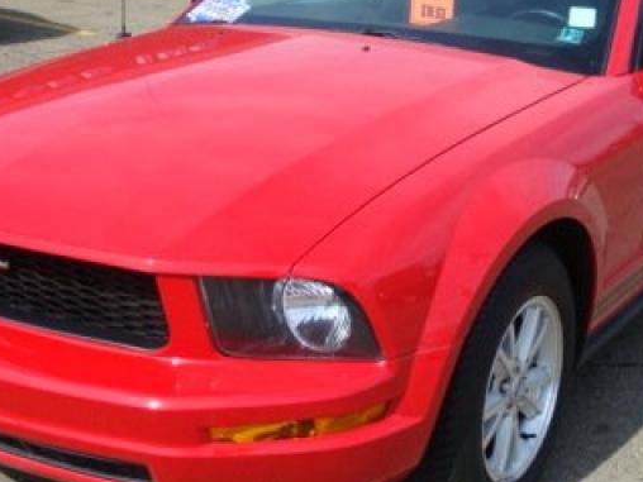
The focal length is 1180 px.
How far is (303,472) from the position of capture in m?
2.56

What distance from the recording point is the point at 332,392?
2.49 meters

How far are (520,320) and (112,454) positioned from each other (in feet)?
3.59

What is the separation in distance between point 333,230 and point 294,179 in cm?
22

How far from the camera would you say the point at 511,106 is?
3.23 metres

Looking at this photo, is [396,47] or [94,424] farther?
[396,47]

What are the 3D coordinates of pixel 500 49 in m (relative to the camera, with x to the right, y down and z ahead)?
(0.56, -0.60, 3.68)

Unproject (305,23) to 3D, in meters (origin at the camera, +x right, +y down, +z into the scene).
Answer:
(-0.05, -0.75, 4.07)

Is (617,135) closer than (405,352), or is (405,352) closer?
(405,352)

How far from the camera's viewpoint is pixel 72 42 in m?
11.1

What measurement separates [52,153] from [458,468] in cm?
125

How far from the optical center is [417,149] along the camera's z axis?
2.89 metres

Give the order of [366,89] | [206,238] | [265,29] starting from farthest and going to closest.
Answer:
1. [265,29]
2. [366,89]
3. [206,238]

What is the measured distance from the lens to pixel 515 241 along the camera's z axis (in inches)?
111

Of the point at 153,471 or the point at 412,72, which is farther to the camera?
the point at 412,72

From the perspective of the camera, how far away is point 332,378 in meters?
2.51

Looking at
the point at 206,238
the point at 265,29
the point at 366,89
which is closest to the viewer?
the point at 206,238

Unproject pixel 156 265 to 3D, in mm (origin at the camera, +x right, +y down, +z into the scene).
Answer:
(-346, 50, 2484)

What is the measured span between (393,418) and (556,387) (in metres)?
0.83

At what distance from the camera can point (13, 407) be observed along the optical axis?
104 inches

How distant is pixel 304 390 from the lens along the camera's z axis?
8.17 feet

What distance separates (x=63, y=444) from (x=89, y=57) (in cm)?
175

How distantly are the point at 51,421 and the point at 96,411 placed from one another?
0.42 ft
